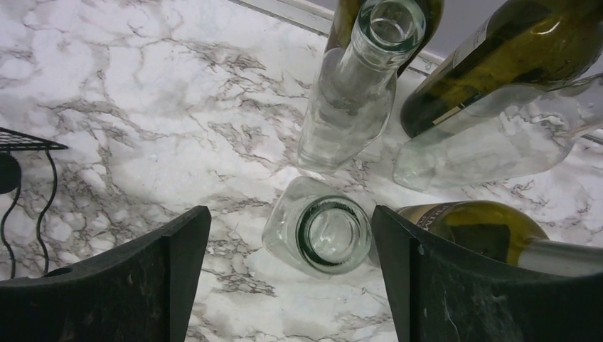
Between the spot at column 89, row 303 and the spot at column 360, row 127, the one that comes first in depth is the spot at column 89, row 303.
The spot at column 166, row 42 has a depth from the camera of 39.1 cm.
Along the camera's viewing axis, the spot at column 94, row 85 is 37.7 cm out.
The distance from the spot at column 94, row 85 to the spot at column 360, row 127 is 34.9 cm.
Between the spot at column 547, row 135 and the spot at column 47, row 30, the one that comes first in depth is the spot at column 547, row 135.
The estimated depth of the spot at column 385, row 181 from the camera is 38.5 cm.
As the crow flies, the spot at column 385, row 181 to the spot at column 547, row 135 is 20.3 cm.
